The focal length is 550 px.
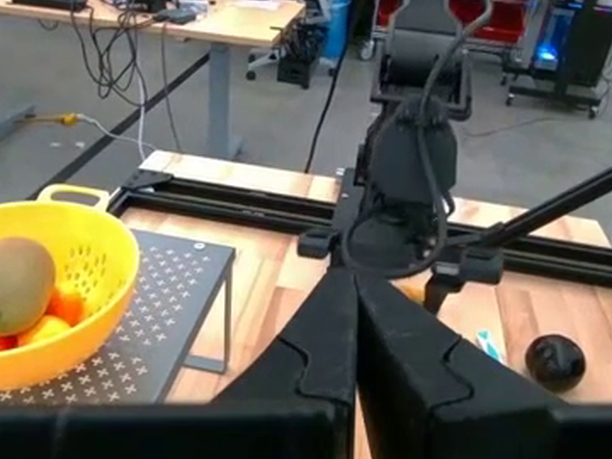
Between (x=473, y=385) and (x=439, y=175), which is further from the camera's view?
(x=439, y=175)

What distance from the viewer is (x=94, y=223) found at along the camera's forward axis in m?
0.39

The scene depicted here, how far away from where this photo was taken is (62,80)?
133.86 inches

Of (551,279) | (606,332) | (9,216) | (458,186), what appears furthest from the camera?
(458,186)

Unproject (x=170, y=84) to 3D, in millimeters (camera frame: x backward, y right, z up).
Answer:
(-3440, -856, 923)

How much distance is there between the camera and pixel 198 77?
11.910 feet

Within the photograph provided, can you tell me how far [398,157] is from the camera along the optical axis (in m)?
0.39

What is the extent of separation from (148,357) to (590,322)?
552mm

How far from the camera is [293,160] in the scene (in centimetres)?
279.9

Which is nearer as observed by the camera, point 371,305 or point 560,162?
point 371,305

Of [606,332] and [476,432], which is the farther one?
[606,332]

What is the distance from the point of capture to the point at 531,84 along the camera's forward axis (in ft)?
13.13

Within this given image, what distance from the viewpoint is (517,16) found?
4208mm

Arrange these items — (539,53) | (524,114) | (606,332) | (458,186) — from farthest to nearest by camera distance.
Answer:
(539,53) > (524,114) > (458,186) > (606,332)

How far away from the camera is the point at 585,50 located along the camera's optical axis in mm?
3603

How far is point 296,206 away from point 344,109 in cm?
273.3

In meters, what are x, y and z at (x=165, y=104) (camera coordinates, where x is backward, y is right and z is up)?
(-3.243, -0.836, 0.747)

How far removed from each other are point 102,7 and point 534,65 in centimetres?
309.4

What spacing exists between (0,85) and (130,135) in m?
1.06

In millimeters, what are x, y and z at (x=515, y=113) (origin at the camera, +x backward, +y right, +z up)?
(-3632, 1398, 778)

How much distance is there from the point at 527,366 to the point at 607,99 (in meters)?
4.11

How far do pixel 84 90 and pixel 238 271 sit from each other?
303.4 centimetres

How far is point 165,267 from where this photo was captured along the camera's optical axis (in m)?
0.46
